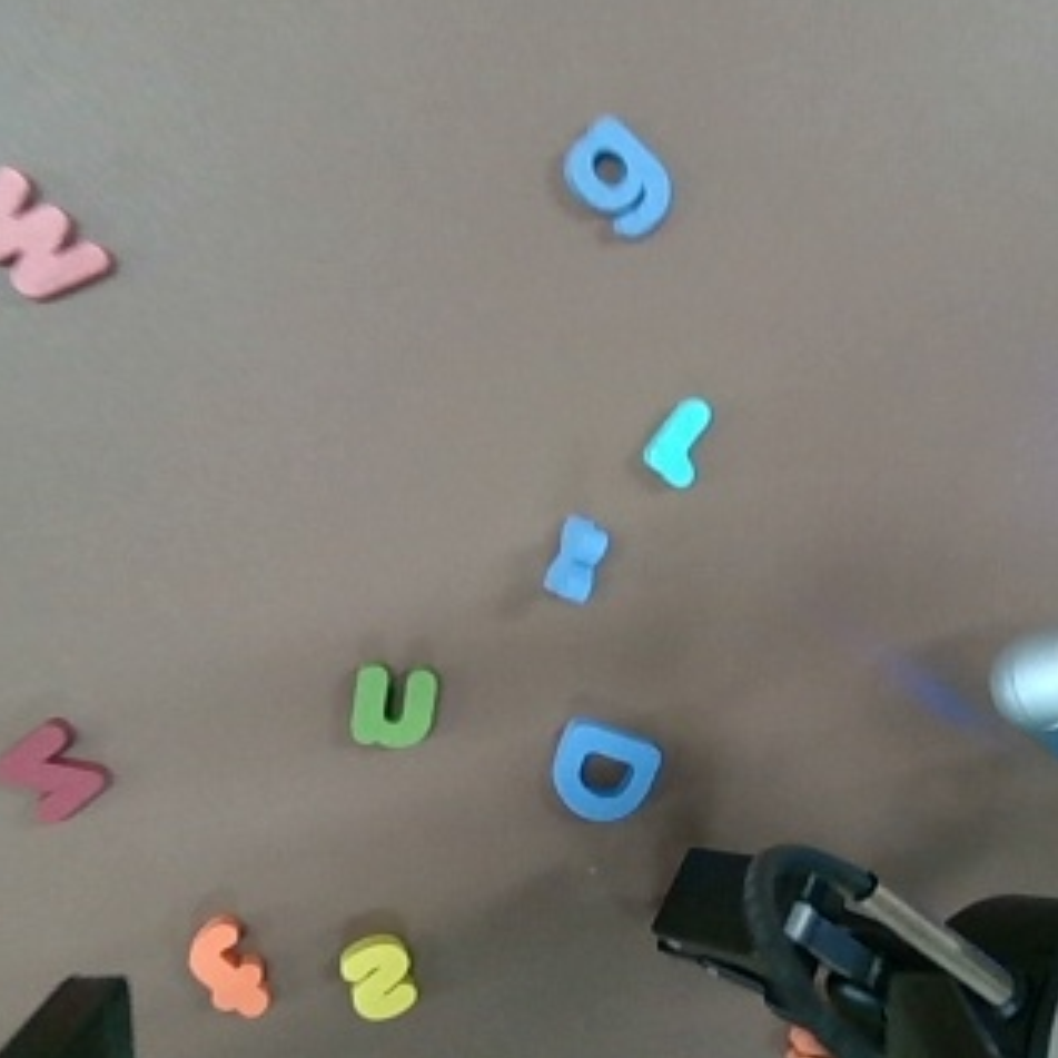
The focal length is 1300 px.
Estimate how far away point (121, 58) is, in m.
0.36
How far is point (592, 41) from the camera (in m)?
0.39
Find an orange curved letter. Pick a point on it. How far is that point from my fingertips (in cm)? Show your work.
Where the fingertips would meet: at (513, 1003), depth ≈ 16.4 cm
Orange curved letter: at (225, 962), depth ≈ 38.6 cm
Ahead = object depth − fingertip depth = 38.6 − 16.4 = 22.2 cm
Right of the fingertips ≈ -10.1 cm
Down from the fingertips ≈ 7.2 cm
Distance = √(ahead² + right² + down²) = √(22.2² + (-10.1)² + 7.2²) = 25.4 cm
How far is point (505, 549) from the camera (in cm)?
40.0
